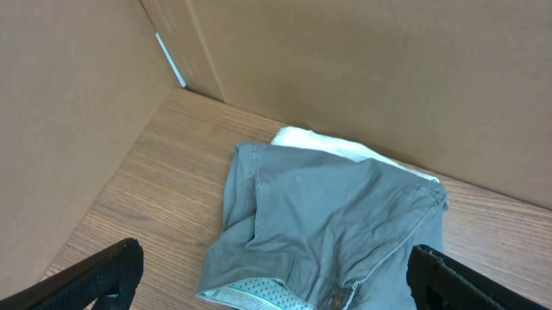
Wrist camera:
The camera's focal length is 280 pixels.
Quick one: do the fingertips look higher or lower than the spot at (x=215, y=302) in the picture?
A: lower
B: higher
B
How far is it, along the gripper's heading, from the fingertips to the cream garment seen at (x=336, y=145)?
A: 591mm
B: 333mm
B
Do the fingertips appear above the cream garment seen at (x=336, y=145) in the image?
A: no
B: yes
A
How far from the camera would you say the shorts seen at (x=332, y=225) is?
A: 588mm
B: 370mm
B
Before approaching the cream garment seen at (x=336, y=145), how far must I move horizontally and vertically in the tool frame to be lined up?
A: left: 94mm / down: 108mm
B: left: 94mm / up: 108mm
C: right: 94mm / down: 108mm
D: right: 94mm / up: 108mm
C
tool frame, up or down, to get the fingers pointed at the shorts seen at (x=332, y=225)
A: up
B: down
B
